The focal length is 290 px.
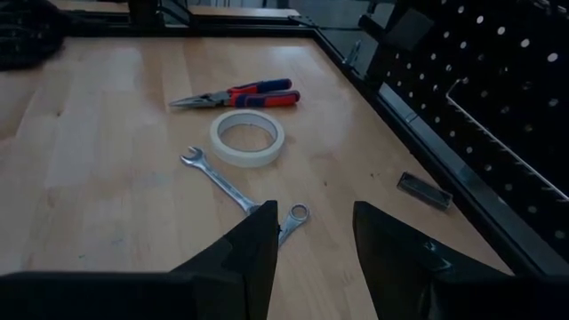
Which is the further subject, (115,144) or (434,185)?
(434,185)

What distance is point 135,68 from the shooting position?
1.593 ft

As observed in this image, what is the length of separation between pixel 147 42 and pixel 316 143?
1.294 feet

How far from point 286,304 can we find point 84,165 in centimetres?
27.3

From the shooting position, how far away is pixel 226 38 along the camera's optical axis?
0.617m

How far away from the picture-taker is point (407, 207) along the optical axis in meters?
0.364

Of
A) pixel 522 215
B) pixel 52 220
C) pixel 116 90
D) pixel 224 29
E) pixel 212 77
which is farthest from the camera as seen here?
pixel 224 29

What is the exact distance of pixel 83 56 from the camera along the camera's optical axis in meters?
0.486

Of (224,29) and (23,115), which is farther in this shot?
(224,29)

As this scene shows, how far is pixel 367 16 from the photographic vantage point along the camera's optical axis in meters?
0.403

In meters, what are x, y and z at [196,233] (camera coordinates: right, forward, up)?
(-0.093, 0.294, -0.073)

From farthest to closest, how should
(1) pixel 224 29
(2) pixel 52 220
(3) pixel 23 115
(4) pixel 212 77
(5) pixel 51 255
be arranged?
1. (1) pixel 224 29
2. (4) pixel 212 77
3. (3) pixel 23 115
4. (2) pixel 52 220
5. (5) pixel 51 255

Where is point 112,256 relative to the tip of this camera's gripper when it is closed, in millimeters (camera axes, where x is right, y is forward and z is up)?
(-172, 155, -69)

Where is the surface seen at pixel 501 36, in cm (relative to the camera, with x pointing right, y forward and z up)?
(24.7, 33.0, 14.4)

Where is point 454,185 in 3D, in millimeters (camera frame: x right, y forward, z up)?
(223, 383, -32)

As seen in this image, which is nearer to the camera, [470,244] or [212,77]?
[470,244]

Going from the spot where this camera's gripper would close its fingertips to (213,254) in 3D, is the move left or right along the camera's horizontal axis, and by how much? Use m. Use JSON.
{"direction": "left", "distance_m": 0.027}

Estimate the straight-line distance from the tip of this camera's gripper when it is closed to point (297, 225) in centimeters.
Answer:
21.3

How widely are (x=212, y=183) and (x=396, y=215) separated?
8.86 inches

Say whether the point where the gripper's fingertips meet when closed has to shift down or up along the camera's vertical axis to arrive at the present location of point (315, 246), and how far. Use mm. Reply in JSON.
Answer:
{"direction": "down", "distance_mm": 71}

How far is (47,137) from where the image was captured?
0.350 metres

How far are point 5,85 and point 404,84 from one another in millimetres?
590

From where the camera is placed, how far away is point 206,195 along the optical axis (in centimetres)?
32.9

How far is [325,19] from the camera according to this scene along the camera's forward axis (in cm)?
72.5

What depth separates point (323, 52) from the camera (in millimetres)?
644

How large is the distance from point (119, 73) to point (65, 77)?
74 mm

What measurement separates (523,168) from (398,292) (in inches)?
13.67
